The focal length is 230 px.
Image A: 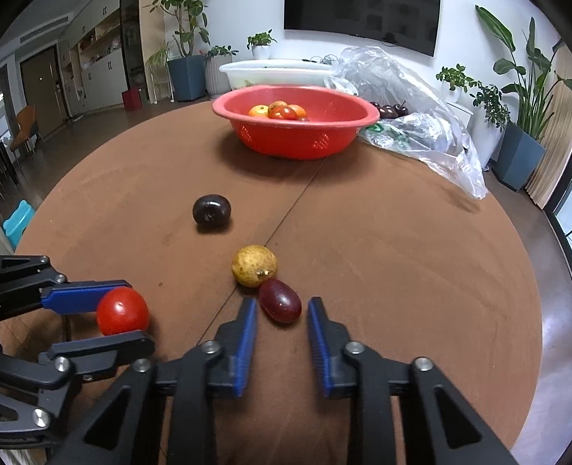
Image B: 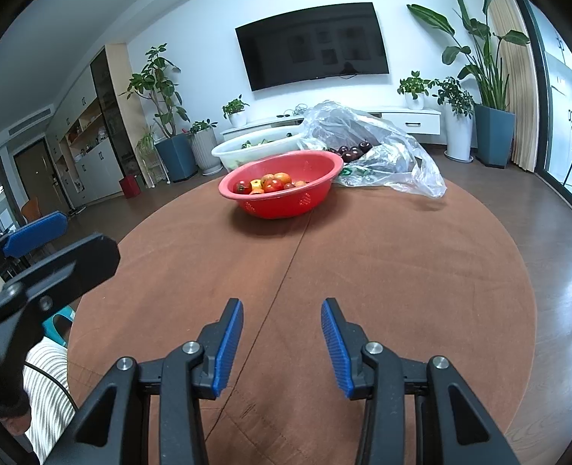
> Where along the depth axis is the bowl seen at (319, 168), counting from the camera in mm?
About 393 millimeters.
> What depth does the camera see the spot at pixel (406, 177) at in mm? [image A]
I'd estimate 241 millimeters.
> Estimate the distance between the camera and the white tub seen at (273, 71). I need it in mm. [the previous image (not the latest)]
Roughly 284 millimeters.
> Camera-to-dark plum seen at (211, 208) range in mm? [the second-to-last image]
The camera is 158 millimeters from the dark plum seen at (211, 208).
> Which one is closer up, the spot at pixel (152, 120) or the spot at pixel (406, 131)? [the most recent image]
The closer one is the spot at pixel (406, 131).
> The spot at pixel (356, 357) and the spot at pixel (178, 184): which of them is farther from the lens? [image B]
The spot at pixel (178, 184) is the more distant one.
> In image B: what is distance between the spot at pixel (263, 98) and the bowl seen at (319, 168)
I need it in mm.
I'd say 2124 millimeters.
